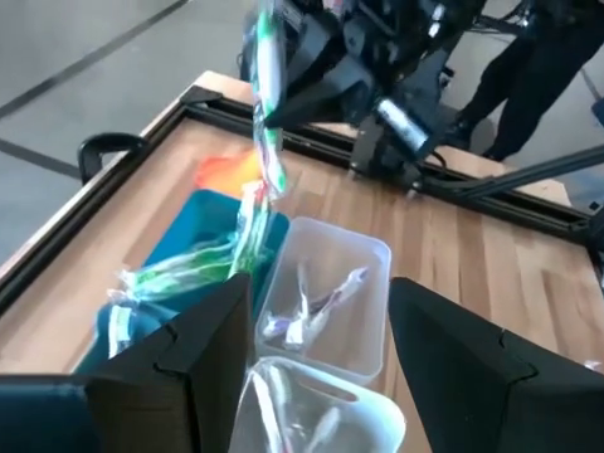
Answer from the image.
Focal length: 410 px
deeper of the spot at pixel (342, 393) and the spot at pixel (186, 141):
The spot at pixel (186, 141)
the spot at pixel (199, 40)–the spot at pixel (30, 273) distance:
290 cm
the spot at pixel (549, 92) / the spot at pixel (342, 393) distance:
178 cm
